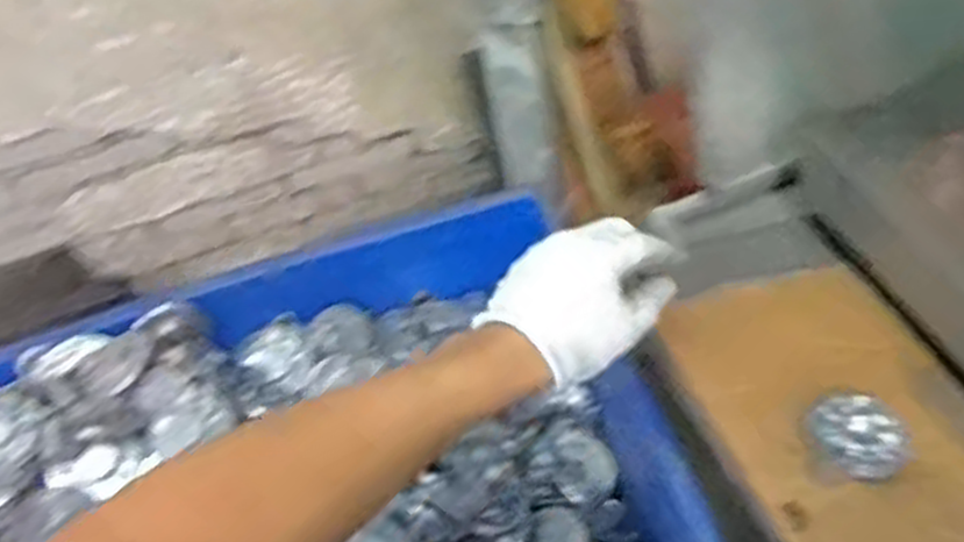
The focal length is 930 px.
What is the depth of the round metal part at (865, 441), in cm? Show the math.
Edges: (809, 436), (909, 436)
Real span ≈ 6.4 cm
Apparent span = 909 − 809 = 100 px
Distance from the camera = focal length × real span / apparent span = 930 × 6.4 / 100 = 59.5 cm
